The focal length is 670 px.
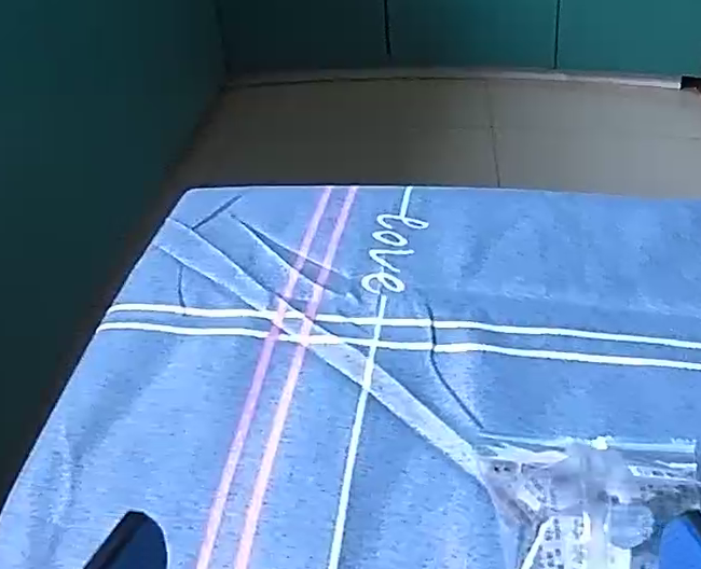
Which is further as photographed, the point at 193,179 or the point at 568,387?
the point at 193,179

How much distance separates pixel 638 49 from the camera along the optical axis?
5.020ft

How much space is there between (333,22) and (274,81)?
0.777 ft

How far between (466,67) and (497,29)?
0.133m

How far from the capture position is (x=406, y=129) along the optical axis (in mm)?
1469

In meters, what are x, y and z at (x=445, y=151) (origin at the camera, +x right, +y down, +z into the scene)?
(0.199, -0.286, 1.387)

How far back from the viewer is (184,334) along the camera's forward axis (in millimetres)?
298

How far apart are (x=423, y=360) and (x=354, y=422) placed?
0.136 feet

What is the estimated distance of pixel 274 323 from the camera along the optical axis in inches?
11.71

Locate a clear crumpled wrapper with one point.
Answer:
(588, 564)

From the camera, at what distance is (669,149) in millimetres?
1350

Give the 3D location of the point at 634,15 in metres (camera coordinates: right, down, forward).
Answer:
(0.698, -0.696, 1.470)

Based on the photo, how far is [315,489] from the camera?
229mm

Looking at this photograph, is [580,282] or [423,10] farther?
[423,10]

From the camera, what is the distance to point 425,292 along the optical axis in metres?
0.303

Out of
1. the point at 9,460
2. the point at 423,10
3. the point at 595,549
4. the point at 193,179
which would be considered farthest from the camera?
the point at 423,10

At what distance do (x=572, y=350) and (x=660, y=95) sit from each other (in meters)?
1.559

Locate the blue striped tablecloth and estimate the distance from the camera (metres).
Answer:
[545,316], 0.284 metres

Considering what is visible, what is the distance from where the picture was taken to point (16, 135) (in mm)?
829
